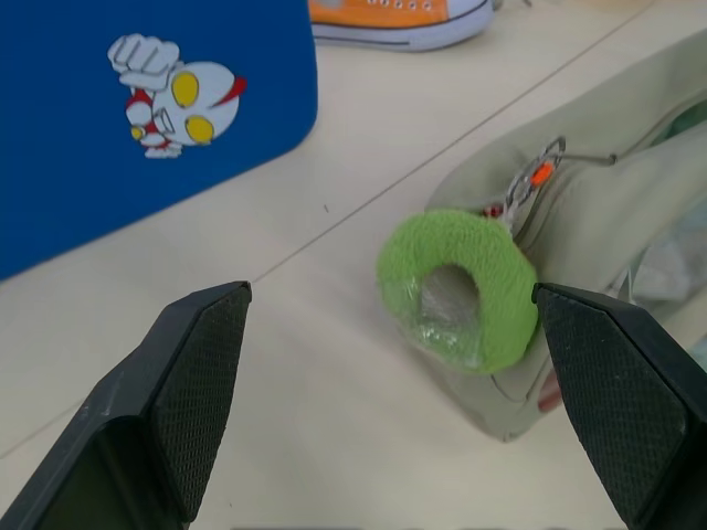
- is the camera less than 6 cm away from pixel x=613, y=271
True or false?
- false
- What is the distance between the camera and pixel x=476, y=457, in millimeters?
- approx. 241 mm
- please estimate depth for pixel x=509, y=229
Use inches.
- approx. 6.4 in
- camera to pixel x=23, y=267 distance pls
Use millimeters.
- approx. 351 mm
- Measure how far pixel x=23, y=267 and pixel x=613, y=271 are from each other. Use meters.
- approx. 0.411 m
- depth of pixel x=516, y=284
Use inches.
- approx. 6.2 in
